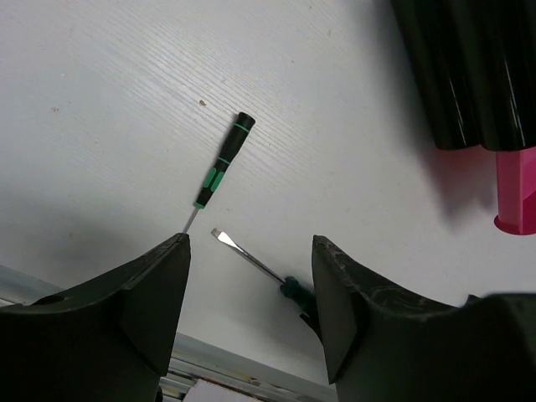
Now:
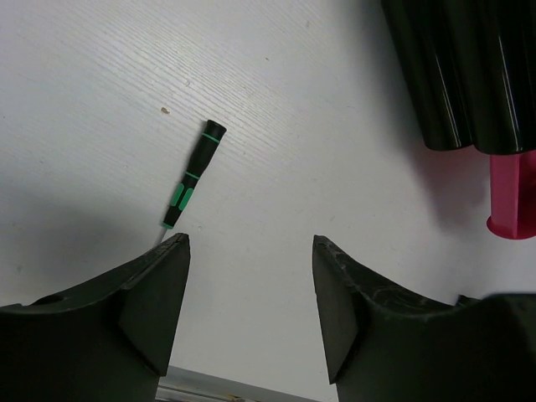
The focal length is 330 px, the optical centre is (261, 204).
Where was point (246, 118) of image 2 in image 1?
[273, 113]
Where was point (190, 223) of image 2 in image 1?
[219, 205]
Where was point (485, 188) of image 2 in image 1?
[494, 191]
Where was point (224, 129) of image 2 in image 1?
[254, 121]
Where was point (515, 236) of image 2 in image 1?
[521, 232]
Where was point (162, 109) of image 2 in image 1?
[200, 101]
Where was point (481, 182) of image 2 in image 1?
[489, 185]
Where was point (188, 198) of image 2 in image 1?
[219, 181]
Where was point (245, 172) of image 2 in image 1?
[270, 162]
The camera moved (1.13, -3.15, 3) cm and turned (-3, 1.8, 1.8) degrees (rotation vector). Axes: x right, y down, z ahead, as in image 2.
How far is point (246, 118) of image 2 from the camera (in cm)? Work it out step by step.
Same point in image 1: (273, 113)
Lens distortion: small
With the camera's turn undone = (273, 113) rotated by (3, -1.8, -1.8) degrees = (260, 94)
Shift in y = 94 − 118 = -24 px
Pixels from centre = 94 − 204 = -110 px
Depth = (focal length × move down − pixels from centre × move ahead) / shift = (330 × (-3.15) − (-110) × 3) / (-24) = (-1039.5 − (-330)) / (-24) = -709.5 / (-24) = 29.6 cm
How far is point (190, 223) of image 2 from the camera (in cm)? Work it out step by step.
Same point in image 1: (219, 205)
Lens distortion: small
With the camera's turn undone = (219, 205) rotated by (3, -1.8, -1.8) degrees = (208, 189)
Shift in y = 189 − 223 = -34 px
Pixels from centre = 189 − 204 = -15 px
Depth = (focal length × move down − pixels from centre × move ahead) / shift = (330 × (-3.15) − (-15) × 3) / (-34) = (-1039.5 − (-45)) / (-34) = -994.5 / (-34) = 29.2 cm
